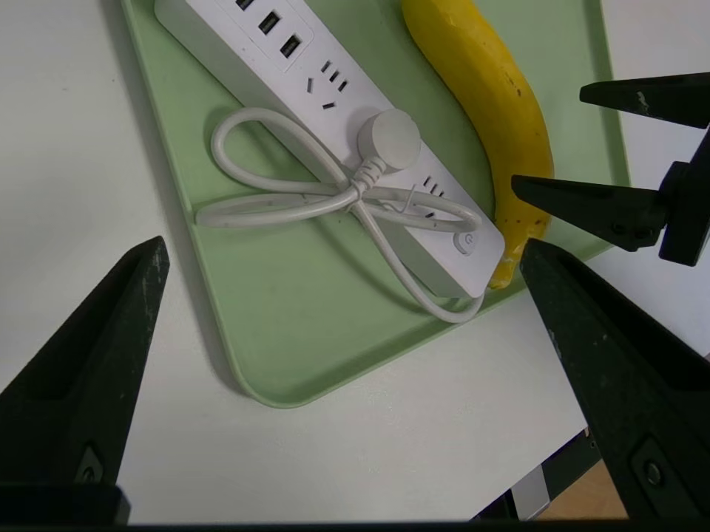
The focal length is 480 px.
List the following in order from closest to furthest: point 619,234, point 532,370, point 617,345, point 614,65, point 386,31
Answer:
point 617,345
point 619,234
point 386,31
point 532,370
point 614,65

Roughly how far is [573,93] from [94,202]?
14.75 inches

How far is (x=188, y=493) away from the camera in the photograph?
22.8cm

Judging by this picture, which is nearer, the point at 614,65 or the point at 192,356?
the point at 192,356

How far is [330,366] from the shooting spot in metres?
0.272

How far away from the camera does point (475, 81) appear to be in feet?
0.995

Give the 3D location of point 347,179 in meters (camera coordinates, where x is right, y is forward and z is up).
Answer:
(-0.004, 0.235, 0.042)

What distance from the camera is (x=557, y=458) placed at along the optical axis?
552mm

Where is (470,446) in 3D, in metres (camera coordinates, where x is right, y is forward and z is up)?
(0.079, 0.340, -0.126)

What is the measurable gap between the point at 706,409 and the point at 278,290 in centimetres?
20.1

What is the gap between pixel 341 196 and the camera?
228 mm

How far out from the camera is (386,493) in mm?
297

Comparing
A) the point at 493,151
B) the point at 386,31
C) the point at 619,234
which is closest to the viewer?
the point at 619,234

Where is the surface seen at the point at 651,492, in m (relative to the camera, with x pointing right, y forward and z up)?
(0.049, 0.084, -0.038)

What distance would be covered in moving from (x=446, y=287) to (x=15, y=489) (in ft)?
0.860

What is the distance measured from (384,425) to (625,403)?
0.223 meters

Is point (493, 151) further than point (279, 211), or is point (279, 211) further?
point (493, 151)

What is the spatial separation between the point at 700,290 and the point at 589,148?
0.773 feet

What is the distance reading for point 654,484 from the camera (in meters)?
0.083

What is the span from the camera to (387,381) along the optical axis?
0.299 meters

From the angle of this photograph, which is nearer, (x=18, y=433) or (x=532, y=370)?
(x=18, y=433)

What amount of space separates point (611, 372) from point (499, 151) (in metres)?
0.255

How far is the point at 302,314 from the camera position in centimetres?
26.2
